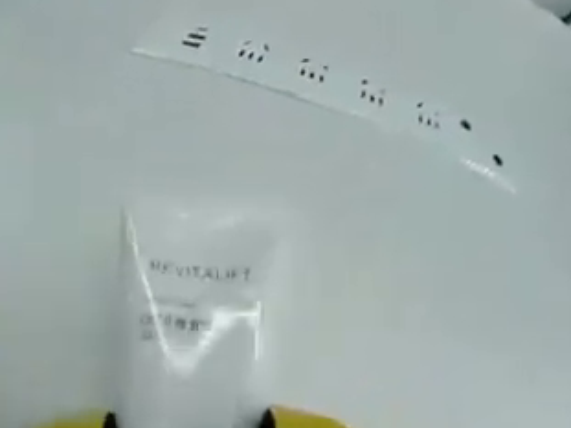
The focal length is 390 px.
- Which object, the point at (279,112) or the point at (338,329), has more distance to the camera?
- the point at (279,112)
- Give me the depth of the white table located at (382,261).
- 18.7cm
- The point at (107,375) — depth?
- 13.2cm
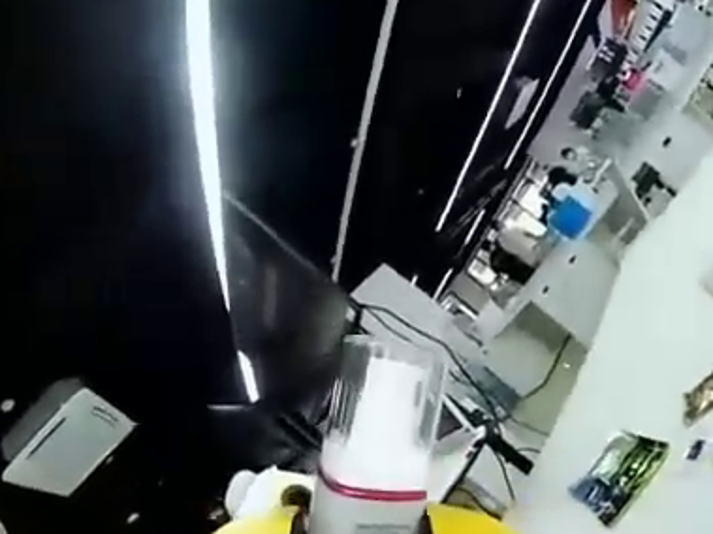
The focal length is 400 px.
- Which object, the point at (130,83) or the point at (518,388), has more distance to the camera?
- the point at (518,388)
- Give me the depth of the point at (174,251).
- 250.1cm
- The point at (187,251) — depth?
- 258.6cm
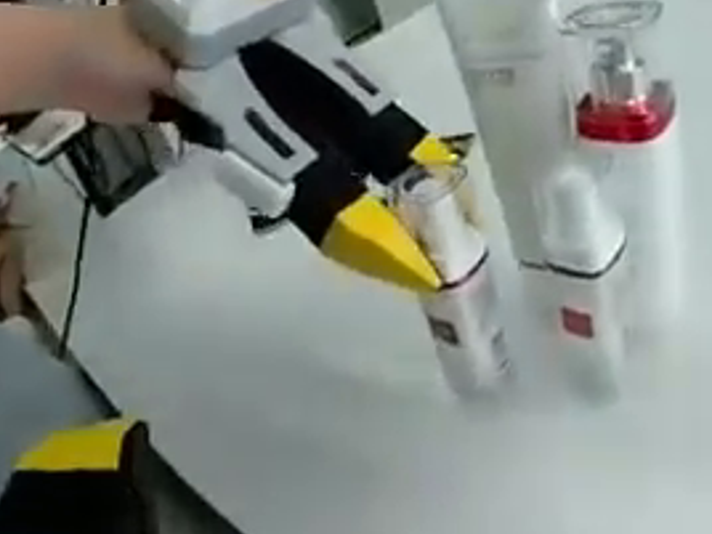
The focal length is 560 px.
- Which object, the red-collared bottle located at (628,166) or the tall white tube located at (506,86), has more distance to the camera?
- the tall white tube
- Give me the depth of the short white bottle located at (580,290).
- 21.2cm
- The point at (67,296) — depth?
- 56.3cm
